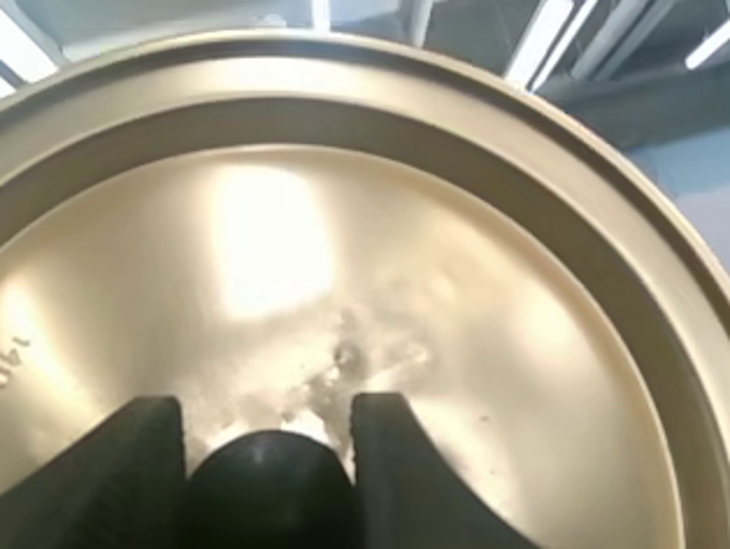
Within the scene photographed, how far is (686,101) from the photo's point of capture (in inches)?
199.02

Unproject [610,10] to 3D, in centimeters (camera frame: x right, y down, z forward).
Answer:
(117.9, -127.0, 428.0)

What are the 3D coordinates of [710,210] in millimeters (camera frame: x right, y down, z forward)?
(189, -35, 491)

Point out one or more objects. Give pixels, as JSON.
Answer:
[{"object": "lid", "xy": [547, 289]}]

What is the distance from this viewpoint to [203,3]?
3.316 metres

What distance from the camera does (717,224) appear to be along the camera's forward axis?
490mm

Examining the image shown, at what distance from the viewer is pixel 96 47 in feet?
11.160

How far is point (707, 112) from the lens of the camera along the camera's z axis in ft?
16.552

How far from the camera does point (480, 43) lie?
14.240 ft

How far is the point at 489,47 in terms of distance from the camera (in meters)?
4.336

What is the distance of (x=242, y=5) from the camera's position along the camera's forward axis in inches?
134.65
